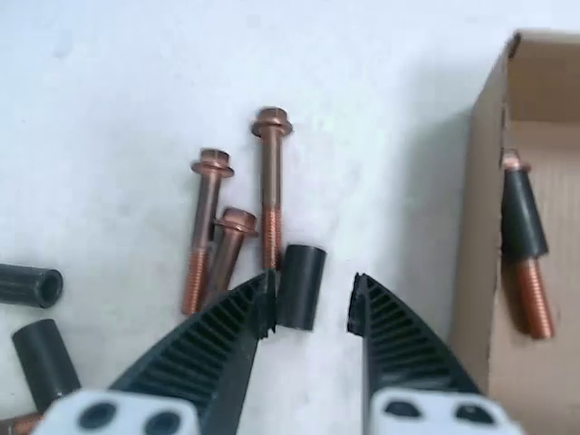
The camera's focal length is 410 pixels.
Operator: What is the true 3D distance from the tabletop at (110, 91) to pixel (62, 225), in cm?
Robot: 7.5cm
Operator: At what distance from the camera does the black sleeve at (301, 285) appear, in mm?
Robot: 172mm
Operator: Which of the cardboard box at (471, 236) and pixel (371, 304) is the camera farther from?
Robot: the cardboard box at (471, 236)
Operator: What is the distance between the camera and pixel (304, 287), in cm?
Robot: 17.2cm
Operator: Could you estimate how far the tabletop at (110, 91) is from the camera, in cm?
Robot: 21.8cm
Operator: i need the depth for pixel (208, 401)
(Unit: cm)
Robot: 8.1cm
